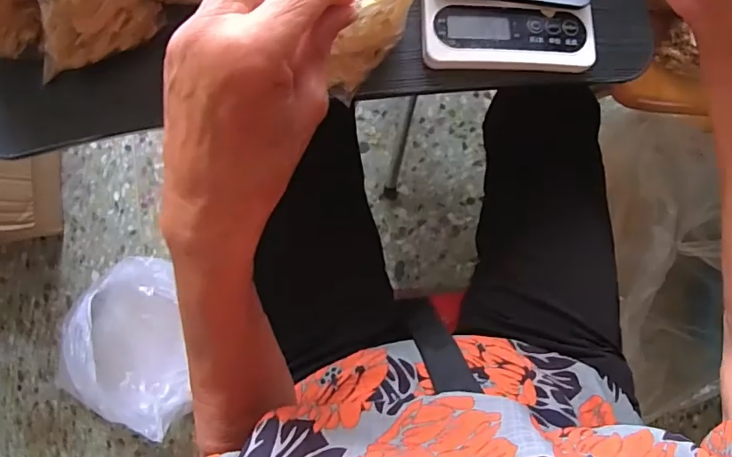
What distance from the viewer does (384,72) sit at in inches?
15.96

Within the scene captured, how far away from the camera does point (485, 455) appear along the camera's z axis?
0.925 ft

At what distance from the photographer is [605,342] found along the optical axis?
457 mm

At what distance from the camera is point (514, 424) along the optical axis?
28.5 centimetres

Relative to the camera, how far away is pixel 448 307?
0.555 metres

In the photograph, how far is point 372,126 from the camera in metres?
0.912

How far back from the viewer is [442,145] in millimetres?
923

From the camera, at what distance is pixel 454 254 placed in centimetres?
92.6

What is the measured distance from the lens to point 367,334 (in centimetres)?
45.4
